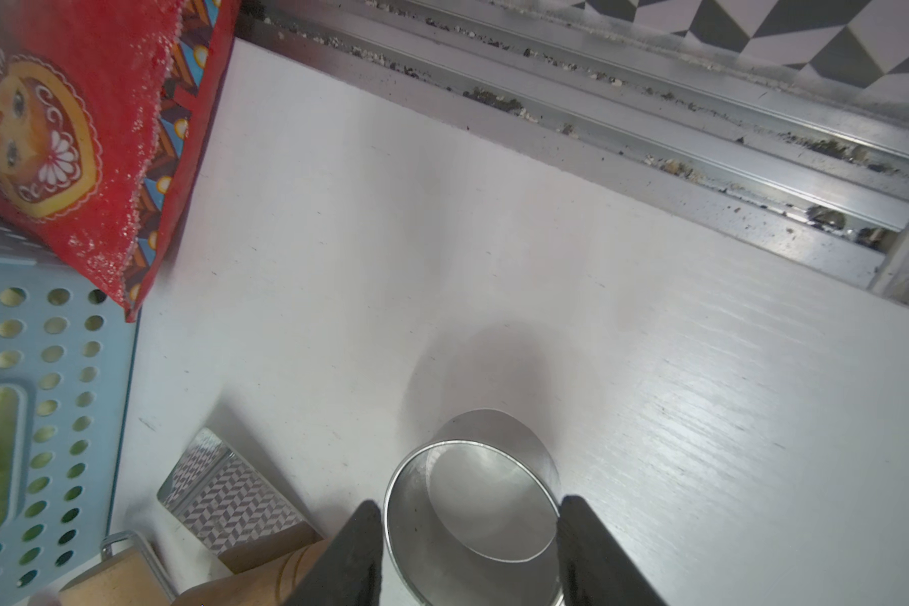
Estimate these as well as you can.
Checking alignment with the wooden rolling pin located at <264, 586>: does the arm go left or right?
left
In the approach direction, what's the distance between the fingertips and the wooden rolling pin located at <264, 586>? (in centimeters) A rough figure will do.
3 centimeters
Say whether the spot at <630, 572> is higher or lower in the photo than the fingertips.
lower
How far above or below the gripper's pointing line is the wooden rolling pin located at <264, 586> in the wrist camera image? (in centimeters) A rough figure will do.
9 centimeters down
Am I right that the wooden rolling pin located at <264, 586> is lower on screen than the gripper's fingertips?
yes
